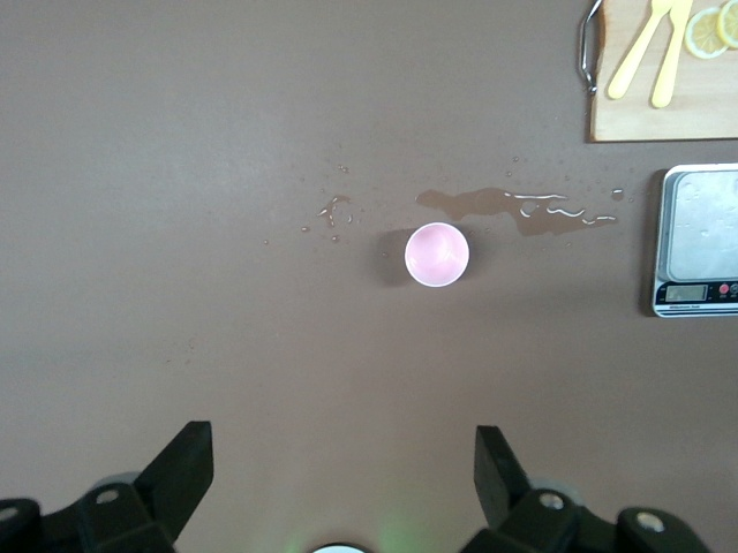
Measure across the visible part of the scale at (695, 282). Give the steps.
Physical size ≈ 20.4 cm
Opposite edges: (695, 165), (695, 316)
Apparent size = 316 - 165 = 151 px
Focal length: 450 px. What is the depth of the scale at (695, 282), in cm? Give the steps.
Depth = focal length × physical size / apparent size = 450 × 20.4 / 151 = 60.8 cm
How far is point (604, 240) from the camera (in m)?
0.613
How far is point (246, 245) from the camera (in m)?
0.618
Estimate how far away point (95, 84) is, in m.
0.577
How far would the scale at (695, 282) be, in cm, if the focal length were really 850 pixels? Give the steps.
Depth = focal length × physical size / apparent size = 850 × 20.4 / 151 = 114.8 cm
